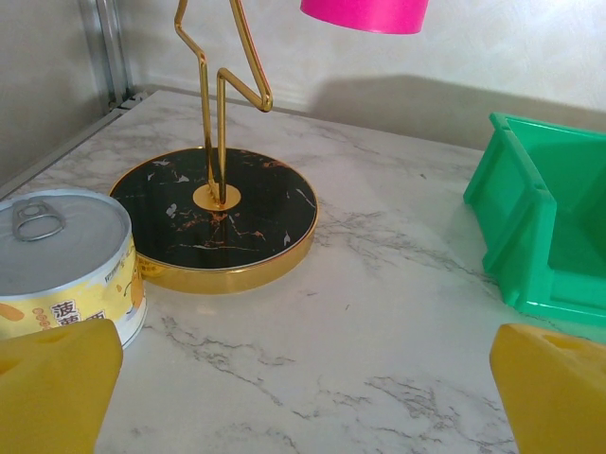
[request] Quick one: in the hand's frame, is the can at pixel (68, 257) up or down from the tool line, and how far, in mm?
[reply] 21 millimetres down
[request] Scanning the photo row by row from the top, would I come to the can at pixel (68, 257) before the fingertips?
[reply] yes
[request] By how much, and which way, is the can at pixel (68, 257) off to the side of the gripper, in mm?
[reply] 106 millimetres left
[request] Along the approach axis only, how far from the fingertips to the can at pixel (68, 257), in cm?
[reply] 6.5 centimetres
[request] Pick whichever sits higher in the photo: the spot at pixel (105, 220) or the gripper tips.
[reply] the spot at pixel (105, 220)
